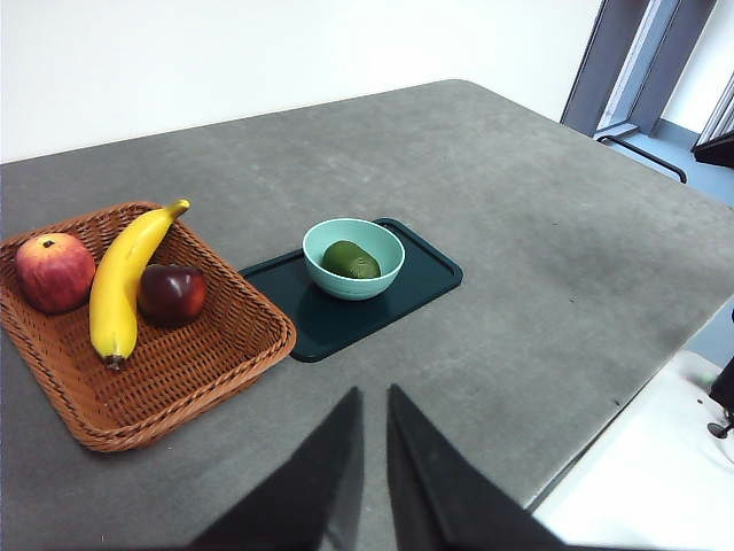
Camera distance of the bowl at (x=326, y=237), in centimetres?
About 64.8 cm.
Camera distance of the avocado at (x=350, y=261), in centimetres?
About 62.1 cm.
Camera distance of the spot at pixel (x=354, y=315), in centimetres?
About 60.9 cm.
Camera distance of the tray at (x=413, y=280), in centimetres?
About 67.4 cm.
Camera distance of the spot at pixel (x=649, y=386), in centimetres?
About 59.9 cm.
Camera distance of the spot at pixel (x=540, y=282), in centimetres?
About 71.1 cm.
